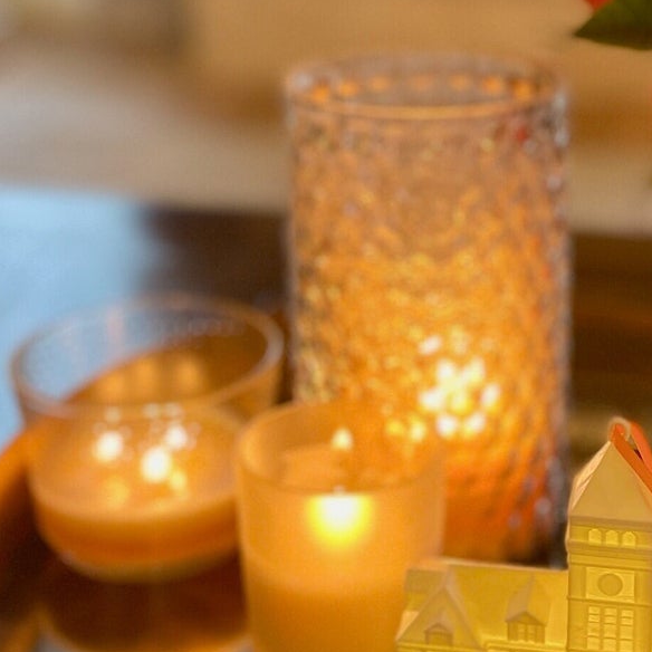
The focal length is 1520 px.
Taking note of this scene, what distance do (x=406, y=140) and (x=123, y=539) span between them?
22 cm

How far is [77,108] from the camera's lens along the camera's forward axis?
3.09 m

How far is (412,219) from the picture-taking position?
66 centimetres

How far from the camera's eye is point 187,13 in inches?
137

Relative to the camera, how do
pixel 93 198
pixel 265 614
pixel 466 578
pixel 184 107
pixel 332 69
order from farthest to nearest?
pixel 184 107
pixel 93 198
pixel 332 69
pixel 265 614
pixel 466 578

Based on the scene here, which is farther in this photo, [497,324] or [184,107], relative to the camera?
[184,107]

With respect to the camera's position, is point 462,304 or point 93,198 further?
point 93,198

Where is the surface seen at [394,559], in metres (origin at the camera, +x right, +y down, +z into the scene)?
(0.03, 0.09, 0.60)

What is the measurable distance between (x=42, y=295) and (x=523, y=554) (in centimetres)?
43

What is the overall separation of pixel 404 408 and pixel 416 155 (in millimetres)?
114

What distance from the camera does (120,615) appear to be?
0.70m

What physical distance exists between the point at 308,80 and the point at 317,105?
6 centimetres

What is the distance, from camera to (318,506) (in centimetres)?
59

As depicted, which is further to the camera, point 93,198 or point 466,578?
point 93,198

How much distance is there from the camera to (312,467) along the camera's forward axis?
637 mm

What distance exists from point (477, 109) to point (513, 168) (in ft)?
0.10

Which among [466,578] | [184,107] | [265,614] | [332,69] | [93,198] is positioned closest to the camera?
[466,578]

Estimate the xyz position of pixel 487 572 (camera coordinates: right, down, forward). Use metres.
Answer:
(0.06, 0.08, 0.53)

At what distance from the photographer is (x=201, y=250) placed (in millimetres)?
1082

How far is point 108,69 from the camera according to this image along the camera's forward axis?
3.37m

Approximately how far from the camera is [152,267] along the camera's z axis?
1.06m

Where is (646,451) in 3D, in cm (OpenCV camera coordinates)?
(10, 4, 49)

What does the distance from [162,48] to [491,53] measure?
9.43ft
